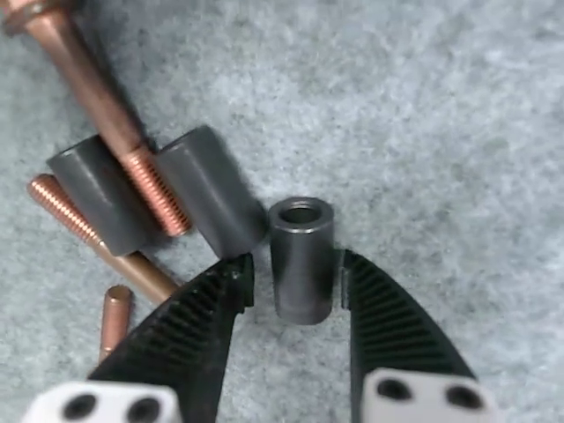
- far object point column 82, row 385 vs the bolt seen at column 84, row 74: bolt seen at column 84, row 74
- far object point column 508, row 278 vs point column 408, row 63: point column 508, row 278
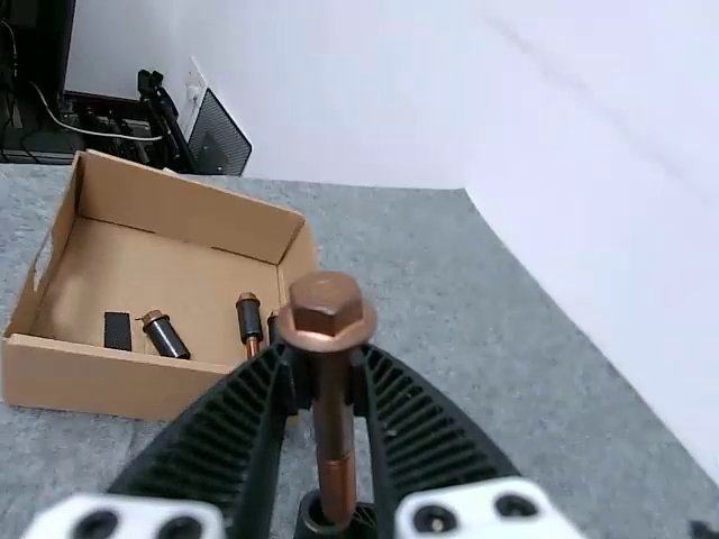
- far object point column 109, row 366 vs the bolt seen at column 327, row 386: point column 109, row 366
- far object point column 544, row 468 vs point column 563, row 124: point column 563, row 124
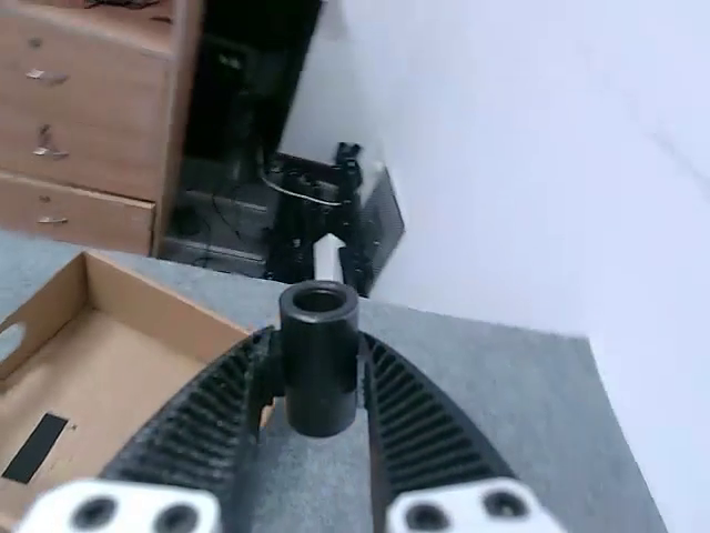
- far object the short black cylindrical sleeve seen at column 320, row 389 vs the open brown cardboard box seen at column 134, row 334: open brown cardboard box
- far object point column 627, row 278 vs point column 31, row 365: point column 627, row 278
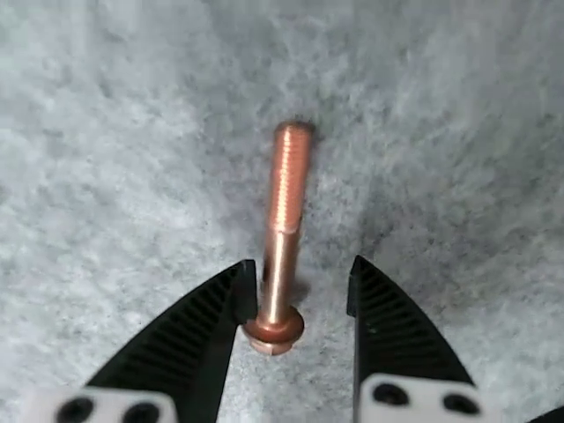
- far object point column 348, row 161 vs point column 83, row 296: point column 83, row 296
- far object point column 233, row 244 vs point column 122, row 77: point column 233, row 244
